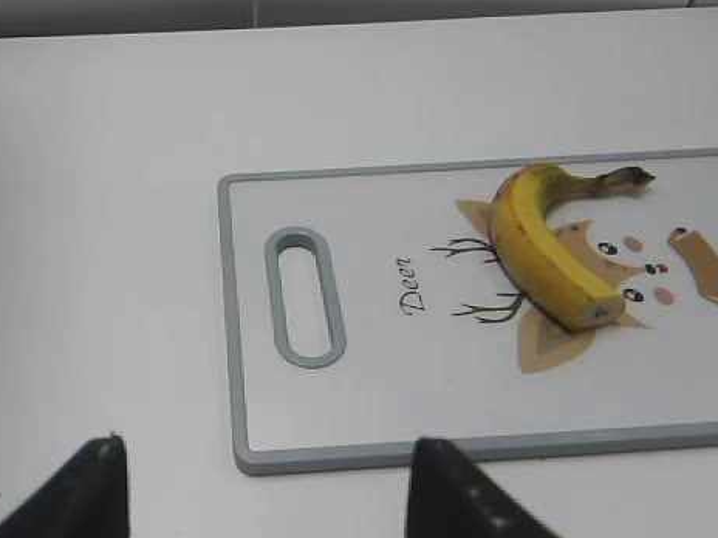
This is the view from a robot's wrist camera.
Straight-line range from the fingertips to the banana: 35.2cm.
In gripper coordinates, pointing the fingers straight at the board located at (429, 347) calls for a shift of 9.7cm right and 10.8cm down.
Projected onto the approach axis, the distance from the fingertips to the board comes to 29.5cm.
